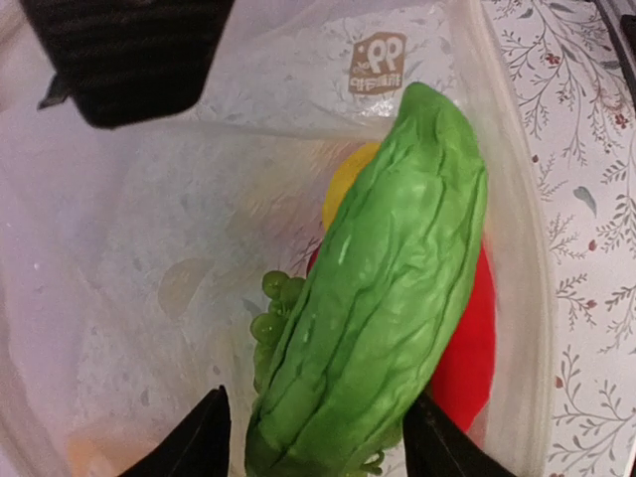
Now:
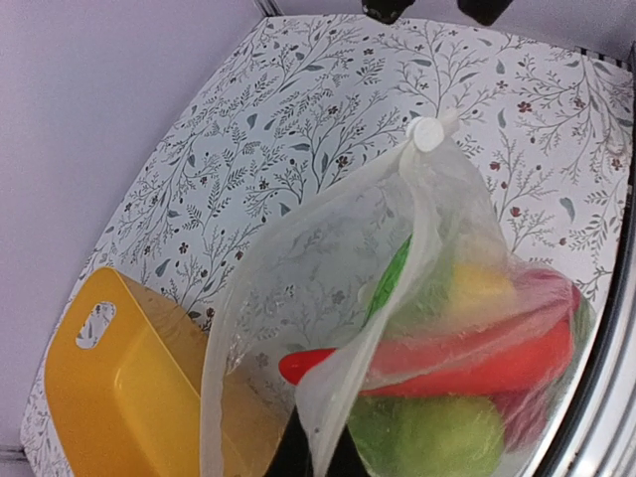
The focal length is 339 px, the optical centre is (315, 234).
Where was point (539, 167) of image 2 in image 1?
[535, 158]
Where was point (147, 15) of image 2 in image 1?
[44, 117]
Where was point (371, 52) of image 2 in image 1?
[291, 77]
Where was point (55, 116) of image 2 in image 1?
out of view
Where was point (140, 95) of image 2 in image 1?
[66, 206]
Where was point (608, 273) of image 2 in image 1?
out of view
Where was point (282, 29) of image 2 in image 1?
hidden
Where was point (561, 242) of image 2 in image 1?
[591, 247]
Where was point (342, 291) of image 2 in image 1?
hidden
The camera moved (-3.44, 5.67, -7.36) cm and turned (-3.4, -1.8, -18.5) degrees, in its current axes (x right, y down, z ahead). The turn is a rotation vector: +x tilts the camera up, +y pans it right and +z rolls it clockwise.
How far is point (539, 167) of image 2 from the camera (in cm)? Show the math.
Same point in image 1: (535, 158)
Lens distortion: too large to triangulate
Estimated depth ≈ 30.0 cm
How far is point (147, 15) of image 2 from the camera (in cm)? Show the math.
Same point in image 1: (44, 117)
Lens distortion: too large to triangulate
Estimated depth ≈ 47.1 cm
